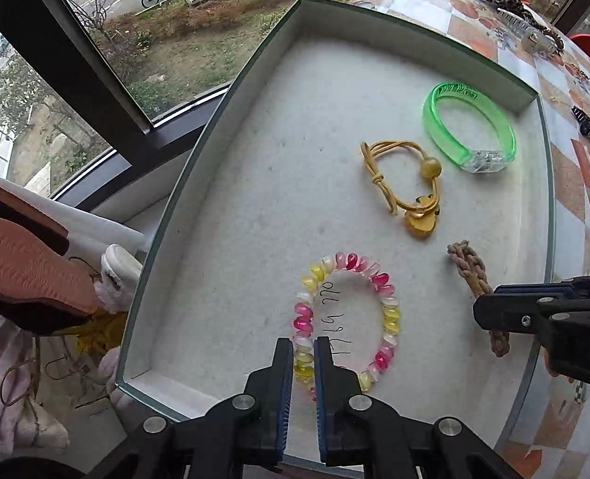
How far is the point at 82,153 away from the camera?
1248mm

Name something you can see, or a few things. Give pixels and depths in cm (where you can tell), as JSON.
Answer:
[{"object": "shallow grey-rimmed tray", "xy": [227, 107], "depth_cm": 14.1}, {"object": "yellow cord hair tie", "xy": [410, 187]}, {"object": "green bangle", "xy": [466, 128]}]

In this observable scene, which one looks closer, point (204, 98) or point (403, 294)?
point (403, 294)

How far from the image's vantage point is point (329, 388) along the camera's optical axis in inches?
2.80

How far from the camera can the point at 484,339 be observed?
0.116 meters

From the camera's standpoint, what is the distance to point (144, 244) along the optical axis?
0.669 metres

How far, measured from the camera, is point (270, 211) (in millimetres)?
138

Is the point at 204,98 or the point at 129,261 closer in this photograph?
the point at 129,261

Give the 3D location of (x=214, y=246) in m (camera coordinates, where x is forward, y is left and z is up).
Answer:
(0.135, 0.039, -0.003)

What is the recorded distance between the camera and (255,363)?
0.390ft

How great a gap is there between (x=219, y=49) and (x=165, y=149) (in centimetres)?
134.4

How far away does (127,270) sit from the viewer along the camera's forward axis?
0.481 m

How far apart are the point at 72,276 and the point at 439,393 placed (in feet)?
1.282

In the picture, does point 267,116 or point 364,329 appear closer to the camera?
point 364,329

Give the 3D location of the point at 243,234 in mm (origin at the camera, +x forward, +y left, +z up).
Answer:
(136, 24, 3)

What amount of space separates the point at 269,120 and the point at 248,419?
0.144 m

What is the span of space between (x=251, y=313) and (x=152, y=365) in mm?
57

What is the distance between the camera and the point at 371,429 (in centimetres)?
5.2
